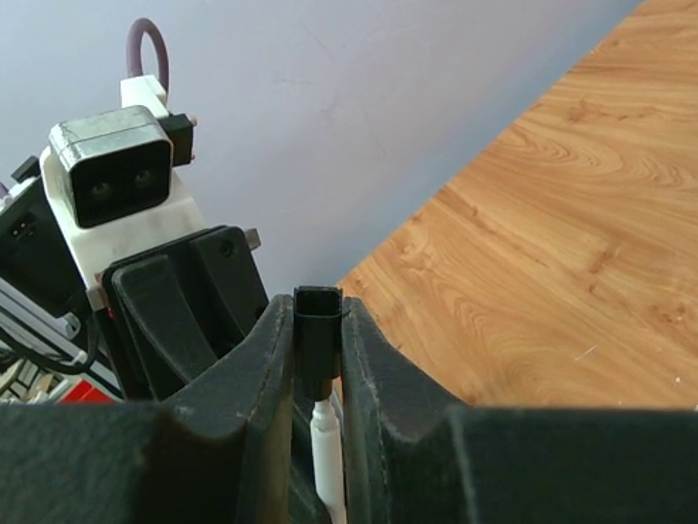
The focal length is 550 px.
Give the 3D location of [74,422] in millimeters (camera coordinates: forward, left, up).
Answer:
(33, 17, -10)

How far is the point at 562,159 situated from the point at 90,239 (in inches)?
21.64

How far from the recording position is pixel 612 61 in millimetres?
702

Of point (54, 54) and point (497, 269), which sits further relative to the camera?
point (54, 54)

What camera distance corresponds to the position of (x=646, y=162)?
0.54 metres

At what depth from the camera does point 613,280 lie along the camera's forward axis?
470 mm

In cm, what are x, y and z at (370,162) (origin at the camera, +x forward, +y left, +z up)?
(80.6, -3.2, 14.6)

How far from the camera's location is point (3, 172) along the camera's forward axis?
2.257 feet

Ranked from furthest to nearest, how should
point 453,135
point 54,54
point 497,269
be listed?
point 453,135, point 54,54, point 497,269

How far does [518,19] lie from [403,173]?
0.27m

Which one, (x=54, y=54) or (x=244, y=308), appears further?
(x=54, y=54)

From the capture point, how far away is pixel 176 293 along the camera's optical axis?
0.705 ft

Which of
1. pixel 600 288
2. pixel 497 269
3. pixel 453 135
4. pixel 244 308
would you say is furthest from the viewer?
pixel 453 135

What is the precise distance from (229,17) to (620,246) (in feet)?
1.74

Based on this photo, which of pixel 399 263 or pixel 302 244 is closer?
pixel 399 263

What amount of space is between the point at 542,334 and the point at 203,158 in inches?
19.48

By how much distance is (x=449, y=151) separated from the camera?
0.83 metres

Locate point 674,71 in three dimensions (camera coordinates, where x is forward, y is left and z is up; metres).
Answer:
(0.604, -0.355, 0.208)

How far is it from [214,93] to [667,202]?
539mm

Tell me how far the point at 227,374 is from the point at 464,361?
45.4 cm

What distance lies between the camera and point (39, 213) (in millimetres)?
266

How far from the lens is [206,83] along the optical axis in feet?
2.33

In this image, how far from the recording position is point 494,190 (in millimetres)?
685
